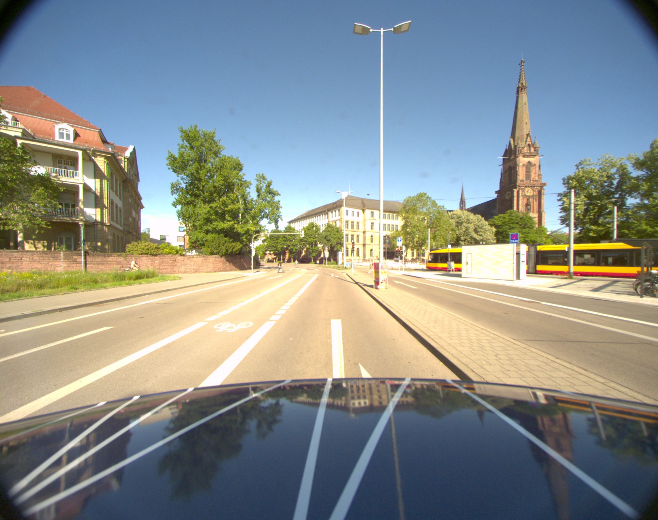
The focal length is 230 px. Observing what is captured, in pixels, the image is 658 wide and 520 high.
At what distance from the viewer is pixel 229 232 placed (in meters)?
31.7

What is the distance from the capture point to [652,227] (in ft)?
113

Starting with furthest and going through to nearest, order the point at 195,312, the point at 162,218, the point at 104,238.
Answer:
the point at 162,218
the point at 104,238
the point at 195,312

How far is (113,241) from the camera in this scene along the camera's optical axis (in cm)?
3333

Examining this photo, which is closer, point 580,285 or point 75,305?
point 75,305

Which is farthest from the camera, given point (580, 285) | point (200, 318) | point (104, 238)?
point (104, 238)

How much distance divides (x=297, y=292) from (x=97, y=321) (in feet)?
24.4

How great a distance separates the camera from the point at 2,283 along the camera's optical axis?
10.3 m

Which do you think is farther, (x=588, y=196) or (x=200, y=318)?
(x=588, y=196)

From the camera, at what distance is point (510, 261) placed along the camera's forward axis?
17.2 meters

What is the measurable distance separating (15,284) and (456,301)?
19522mm

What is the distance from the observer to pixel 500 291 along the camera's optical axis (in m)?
12.2

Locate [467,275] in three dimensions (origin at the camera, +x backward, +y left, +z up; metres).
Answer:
(-19.74, -11.72, -1.14)

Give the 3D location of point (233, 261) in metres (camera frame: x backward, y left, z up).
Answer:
(-33.87, 14.12, 0.10)

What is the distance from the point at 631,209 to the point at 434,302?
181 feet

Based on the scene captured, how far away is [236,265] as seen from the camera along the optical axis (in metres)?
34.4

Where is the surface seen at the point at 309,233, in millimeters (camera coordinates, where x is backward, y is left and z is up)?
(-77815, 7058, 9768)

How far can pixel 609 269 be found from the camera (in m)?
20.7

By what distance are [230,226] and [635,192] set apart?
65252mm

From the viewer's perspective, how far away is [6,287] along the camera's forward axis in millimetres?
10208

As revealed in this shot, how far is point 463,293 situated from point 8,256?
31.7 m

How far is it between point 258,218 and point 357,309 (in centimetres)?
3145

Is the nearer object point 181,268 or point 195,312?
point 195,312
